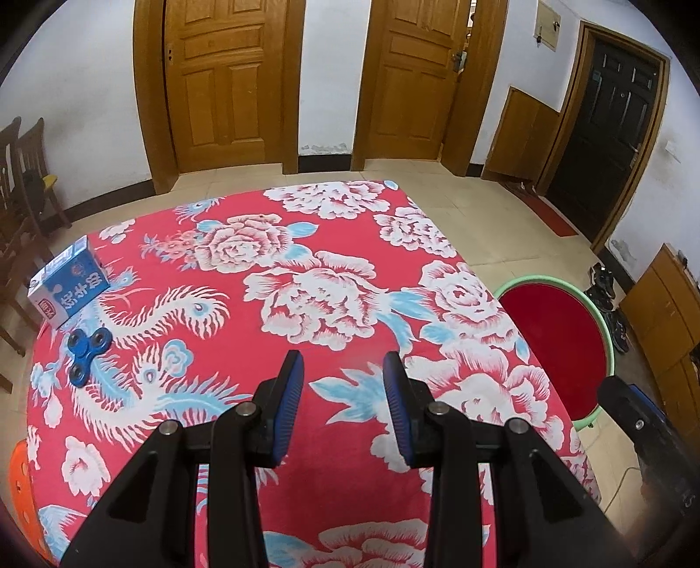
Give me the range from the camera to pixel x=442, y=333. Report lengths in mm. 235 millimeters.
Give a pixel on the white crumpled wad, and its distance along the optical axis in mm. Not found.
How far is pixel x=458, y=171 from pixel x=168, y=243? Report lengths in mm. 2164 millimeters.
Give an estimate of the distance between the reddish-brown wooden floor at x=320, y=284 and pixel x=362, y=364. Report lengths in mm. Can't see any reddish-brown wooden floor.
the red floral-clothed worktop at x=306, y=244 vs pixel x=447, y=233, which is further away Pixel x=447, y=233.
